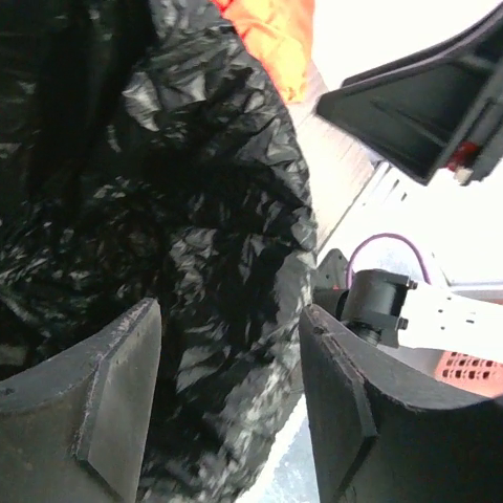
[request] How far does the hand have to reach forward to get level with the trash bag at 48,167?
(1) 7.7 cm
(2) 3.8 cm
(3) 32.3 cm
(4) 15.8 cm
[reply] 4
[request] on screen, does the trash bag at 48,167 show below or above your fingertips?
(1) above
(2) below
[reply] 1
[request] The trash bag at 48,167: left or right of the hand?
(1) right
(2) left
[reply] 2
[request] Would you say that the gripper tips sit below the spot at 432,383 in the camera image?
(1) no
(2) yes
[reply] 1
